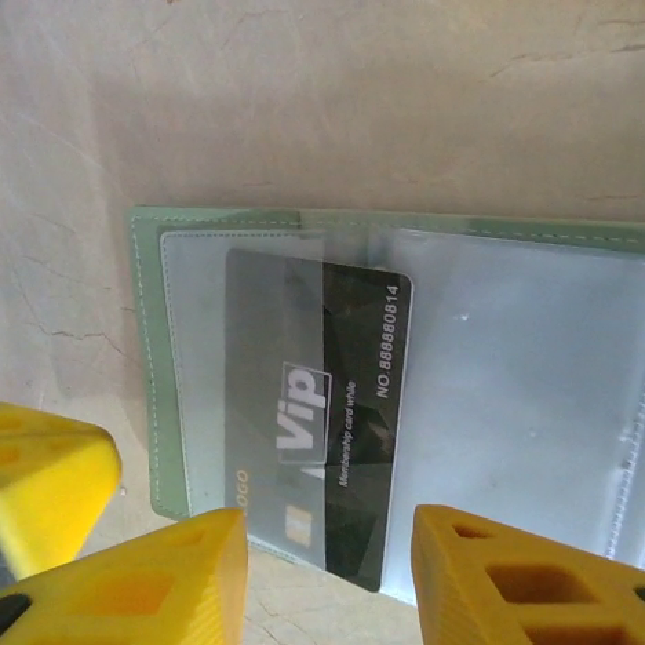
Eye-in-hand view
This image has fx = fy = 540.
Prompt: If this photo were printed as a transparency, would the soft sage-green folding card holder near 532,400 appear on the right or left when viewed face-up?
Response: right

Prompt: If someone blew on the soft sage-green folding card holder near 532,400 from the side facing away from the middle of the photo, which way would it drift in the image, left or right?
Response: left

